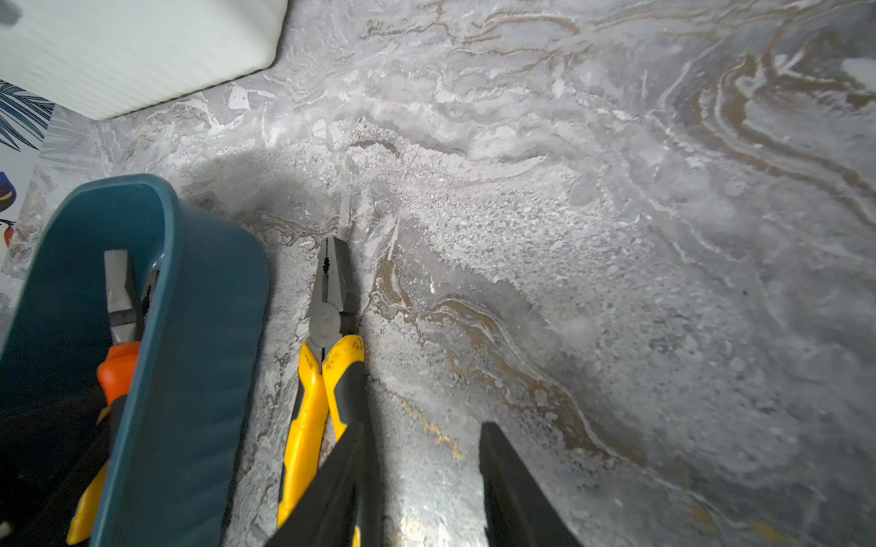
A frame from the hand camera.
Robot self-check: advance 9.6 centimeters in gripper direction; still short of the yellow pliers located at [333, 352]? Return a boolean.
False
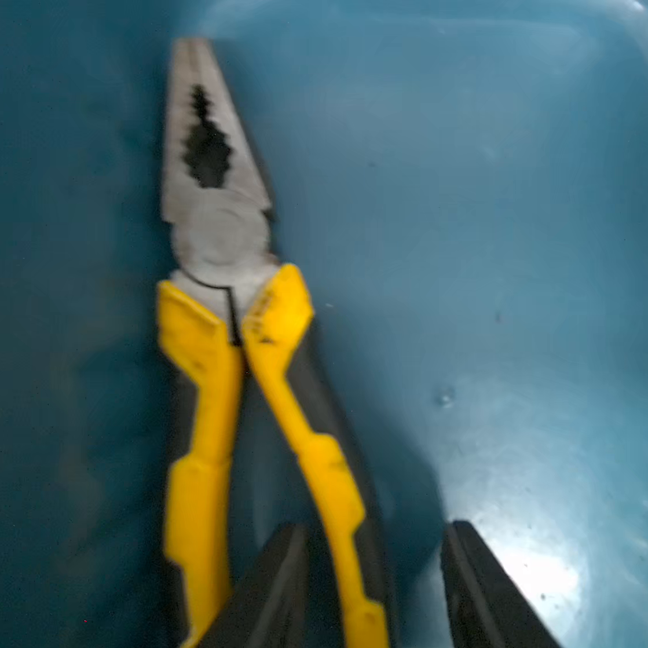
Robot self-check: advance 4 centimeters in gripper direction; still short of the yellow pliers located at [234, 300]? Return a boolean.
False
